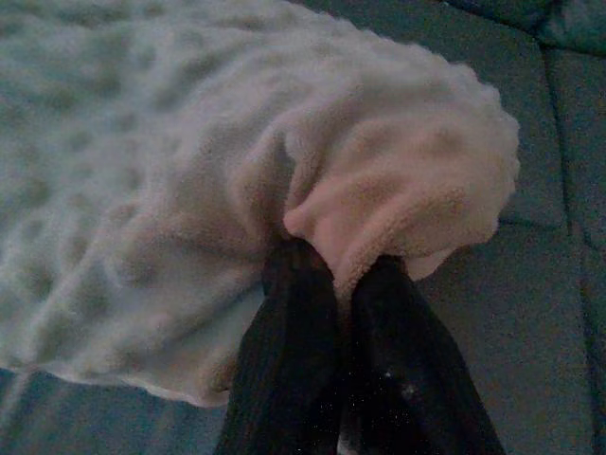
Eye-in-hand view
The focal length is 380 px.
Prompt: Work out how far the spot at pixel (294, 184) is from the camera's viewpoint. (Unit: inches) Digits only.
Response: 3.6

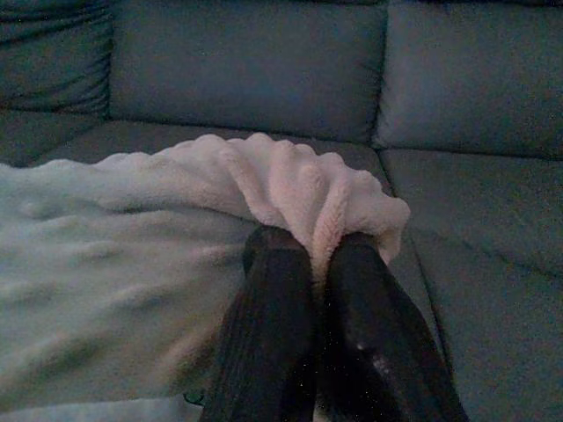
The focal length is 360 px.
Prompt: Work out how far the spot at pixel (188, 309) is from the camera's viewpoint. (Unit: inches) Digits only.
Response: 3.5

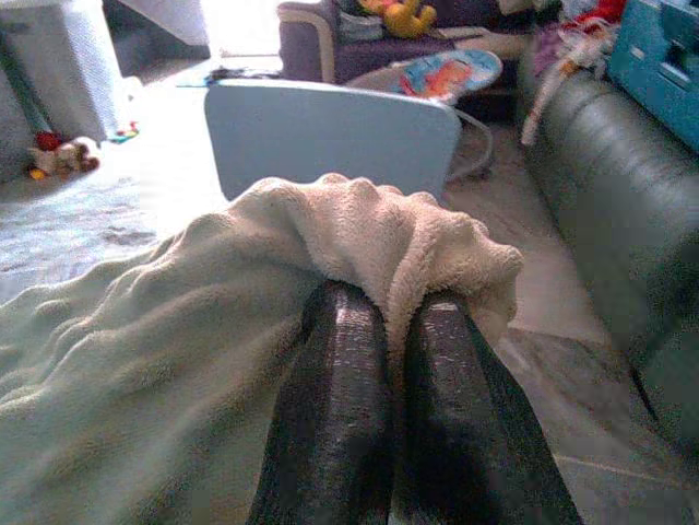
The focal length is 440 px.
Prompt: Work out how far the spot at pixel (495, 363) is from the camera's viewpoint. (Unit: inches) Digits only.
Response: 2.6

